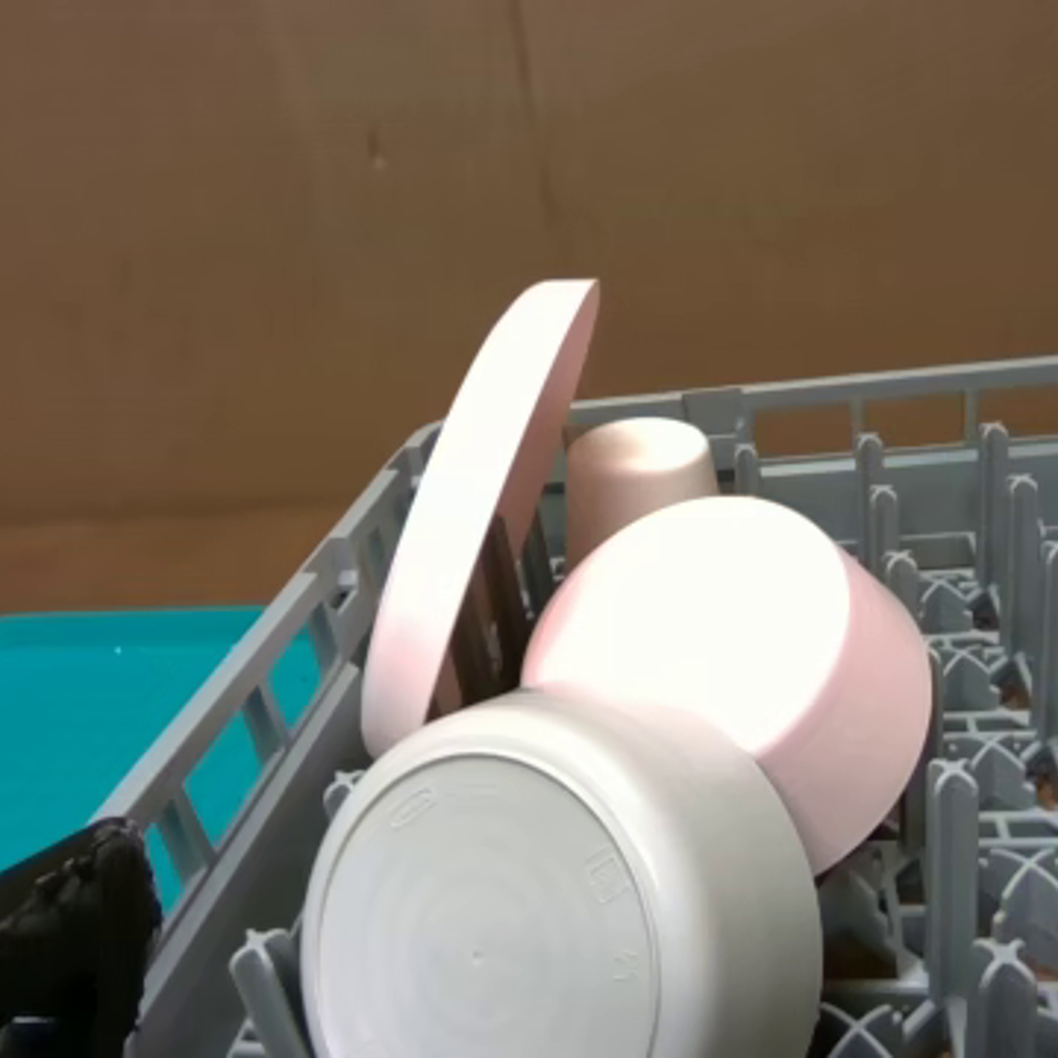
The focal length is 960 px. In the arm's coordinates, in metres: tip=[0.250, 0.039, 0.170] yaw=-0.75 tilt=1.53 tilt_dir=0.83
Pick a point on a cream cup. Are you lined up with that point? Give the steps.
Cream cup: pixel (642, 486)
Where the gripper would land if lowered vertically: below the picture
Error right in the picture ≈ 0.000 m
Error up in the picture ≈ 0.255 m
Picture right, in the arm's axes = (cos(yaw), sin(yaw)) = (cos(-0.75), sin(-0.75)) = (0.732, -0.682)
Picture up, in the arm's axes = (-sin(yaw), cos(yaw)) = (0.682, 0.732)
Move = error right × picture right + error up × picture up = 0.000 × (0.732, -0.682) + 0.255 × (0.682, 0.732) = (0.174, 0.187) m
Target = tip + move = (0.250, 0.039) + (0.174, 0.187) = (0.424, 0.226) m
Distance to move = √(0.174² + 0.187²) = 0.255 m
Lined up (within 0.02 m)? 0.255 ≥ 0.02, so no
